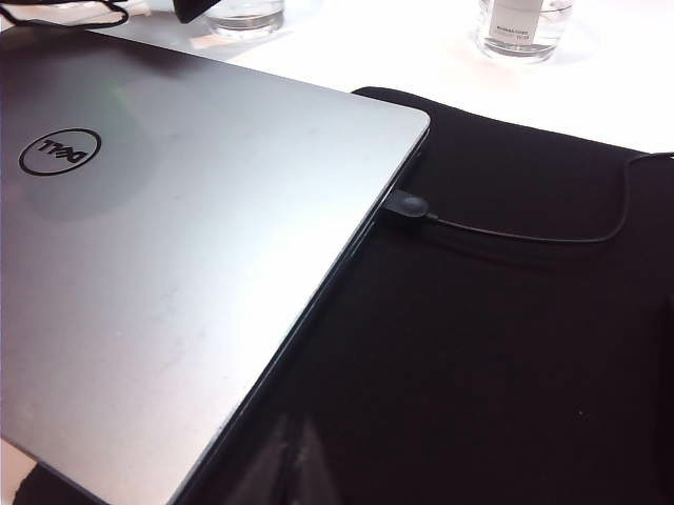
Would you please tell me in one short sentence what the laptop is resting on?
The laptop is resting on a black mat.
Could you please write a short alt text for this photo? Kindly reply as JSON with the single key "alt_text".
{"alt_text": "A closed silver Dell laptop with a black cable plugged into its side, on a black mat on a white surface, with clear glass containers in the background."}
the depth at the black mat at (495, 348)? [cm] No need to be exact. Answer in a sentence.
It's about 19 centimetres away.
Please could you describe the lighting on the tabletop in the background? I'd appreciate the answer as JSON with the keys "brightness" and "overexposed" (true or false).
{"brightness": "very bright", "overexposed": true}
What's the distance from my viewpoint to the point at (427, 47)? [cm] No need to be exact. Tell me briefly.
37 centimetres from the camera.
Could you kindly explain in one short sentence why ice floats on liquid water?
Ice floats because it is less dense than liquid water.
